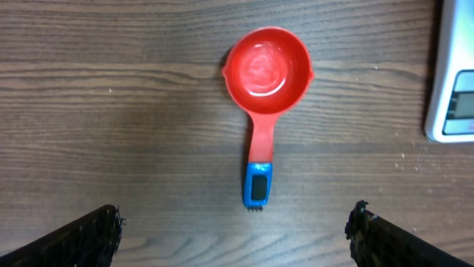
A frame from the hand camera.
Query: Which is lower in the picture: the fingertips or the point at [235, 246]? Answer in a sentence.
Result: The point at [235, 246] is lower in the picture.
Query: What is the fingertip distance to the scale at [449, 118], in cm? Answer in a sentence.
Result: It's 21.7 centimeters.
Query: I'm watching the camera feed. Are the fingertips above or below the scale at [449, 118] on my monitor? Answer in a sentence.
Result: In the shot, the fingertips are below the scale at [449, 118].
